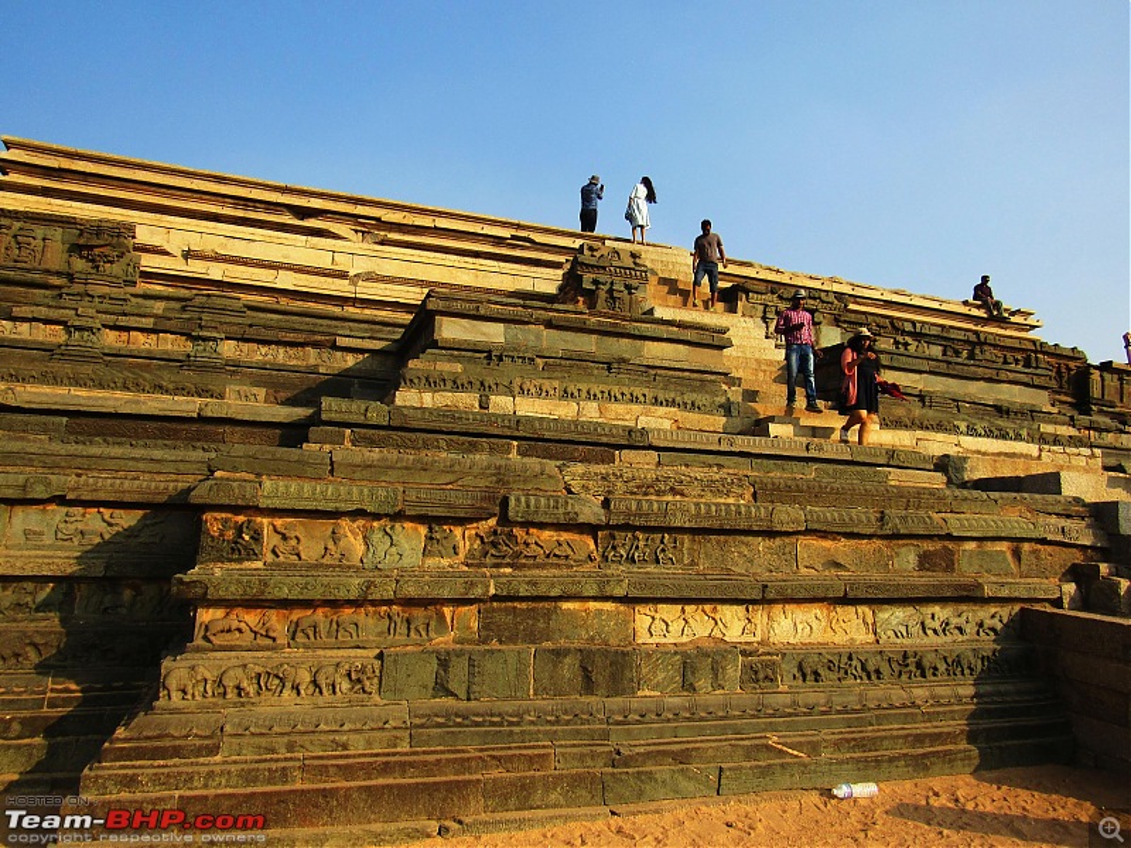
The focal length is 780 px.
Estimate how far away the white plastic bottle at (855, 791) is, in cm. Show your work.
Endpoints: (831, 791), (879, 790)
True span ≈ 31.4 cm
Span in the image = √((879 - 831)² + (791 - 790)²) = 48 px
Depth = focal length × true span / span in the image = 780 × 31.4 / 48 = 510.2 cm
